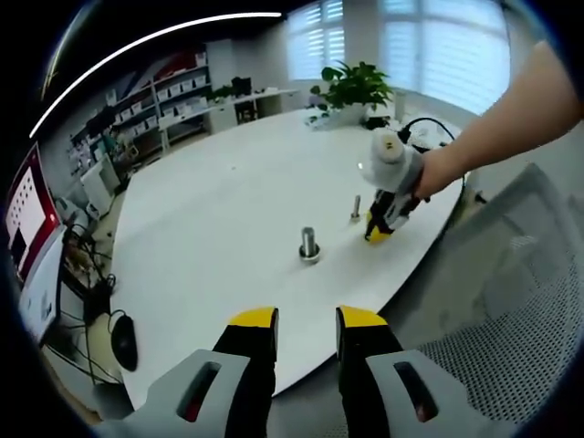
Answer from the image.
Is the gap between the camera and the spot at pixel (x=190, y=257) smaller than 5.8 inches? No.
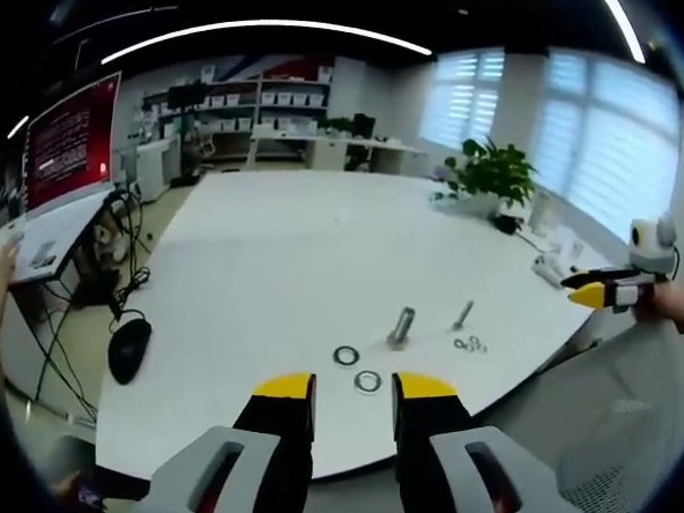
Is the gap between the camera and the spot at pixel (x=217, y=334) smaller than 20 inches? Yes.
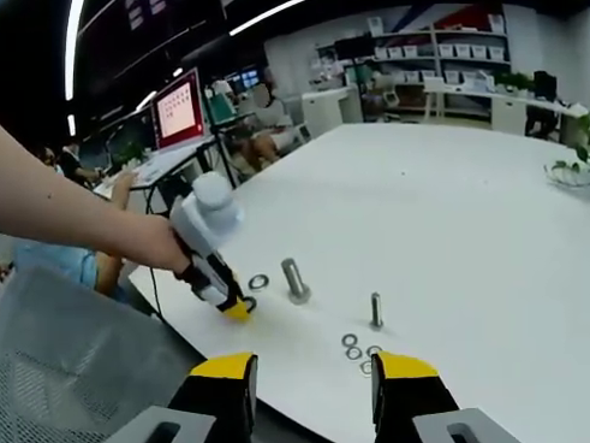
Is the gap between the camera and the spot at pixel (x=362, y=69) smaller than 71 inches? No.
